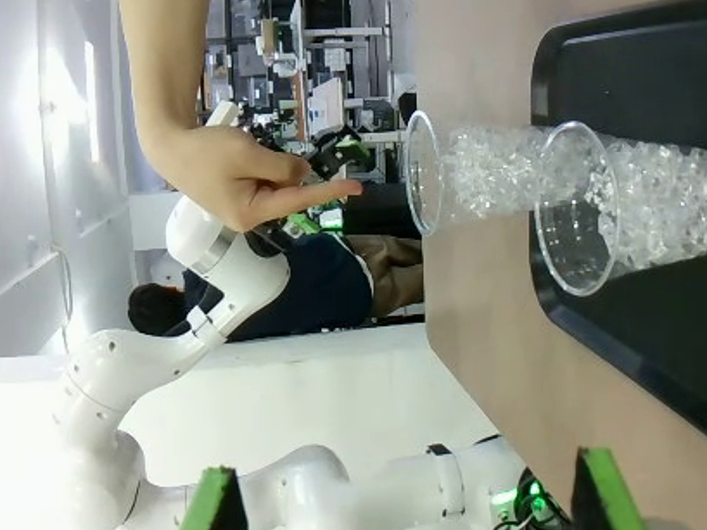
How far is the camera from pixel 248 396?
3.887 feet

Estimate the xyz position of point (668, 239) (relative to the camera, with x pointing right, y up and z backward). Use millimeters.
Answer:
(162, 14, -298)

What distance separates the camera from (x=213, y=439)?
1183mm

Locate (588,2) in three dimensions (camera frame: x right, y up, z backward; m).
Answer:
(0.216, 0.242, -0.518)

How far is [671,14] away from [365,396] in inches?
37.97

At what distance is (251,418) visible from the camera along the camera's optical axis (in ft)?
3.905

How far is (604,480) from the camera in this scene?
122 mm

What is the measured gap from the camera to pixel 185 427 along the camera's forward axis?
1.174m

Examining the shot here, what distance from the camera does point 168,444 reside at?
1.173 m

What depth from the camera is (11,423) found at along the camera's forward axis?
110.2 centimetres

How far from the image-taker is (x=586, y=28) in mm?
492

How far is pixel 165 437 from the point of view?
1171mm

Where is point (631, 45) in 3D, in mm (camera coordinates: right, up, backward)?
(225, 178, -455)

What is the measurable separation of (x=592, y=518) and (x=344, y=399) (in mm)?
1115

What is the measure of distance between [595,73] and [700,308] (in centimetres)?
23.4
